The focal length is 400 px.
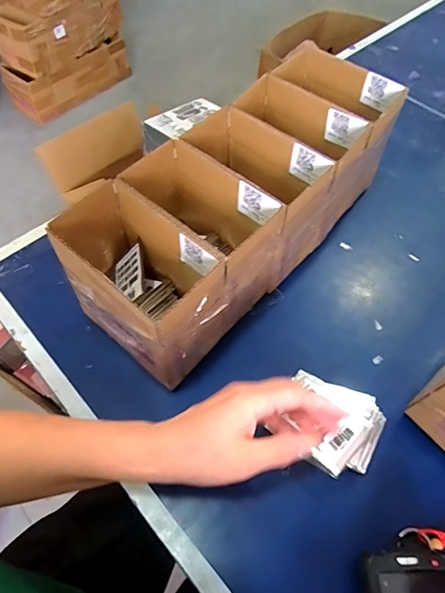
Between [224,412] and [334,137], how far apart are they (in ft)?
1.204

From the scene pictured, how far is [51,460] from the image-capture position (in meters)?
0.295

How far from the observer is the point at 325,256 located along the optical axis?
538 millimetres

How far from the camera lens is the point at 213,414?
291 millimetres

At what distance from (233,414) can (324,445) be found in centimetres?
13.6

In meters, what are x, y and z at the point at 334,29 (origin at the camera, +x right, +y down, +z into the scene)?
(0.408, -0.972, 1.467)

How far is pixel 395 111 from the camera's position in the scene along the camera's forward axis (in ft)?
1.597

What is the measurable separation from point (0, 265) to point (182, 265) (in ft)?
0.851

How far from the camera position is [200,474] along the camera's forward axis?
283 mm

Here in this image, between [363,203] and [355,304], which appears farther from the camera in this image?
[363,203]

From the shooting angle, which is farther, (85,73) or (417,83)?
(85,73)

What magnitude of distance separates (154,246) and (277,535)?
0.308 meters

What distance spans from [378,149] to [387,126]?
1.44 inches

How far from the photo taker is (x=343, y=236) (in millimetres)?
560

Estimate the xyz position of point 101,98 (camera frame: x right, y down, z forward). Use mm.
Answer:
(-655, -1077, 2194)

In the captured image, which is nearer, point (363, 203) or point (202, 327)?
point (202, 327)

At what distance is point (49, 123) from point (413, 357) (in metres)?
2.145

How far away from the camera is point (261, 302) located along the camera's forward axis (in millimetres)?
499

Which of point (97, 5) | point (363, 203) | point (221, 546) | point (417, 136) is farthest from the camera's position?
point (97, 5)

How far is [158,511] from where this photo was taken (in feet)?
1.237

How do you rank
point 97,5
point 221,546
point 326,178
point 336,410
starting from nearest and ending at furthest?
1. point 336,410
2. point 221,546
3. point 326,178
4. point 97,5

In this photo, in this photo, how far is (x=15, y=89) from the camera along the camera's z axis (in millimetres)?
2074

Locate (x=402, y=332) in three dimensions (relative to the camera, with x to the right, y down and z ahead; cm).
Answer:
(21.4, 4.3, 47.9)
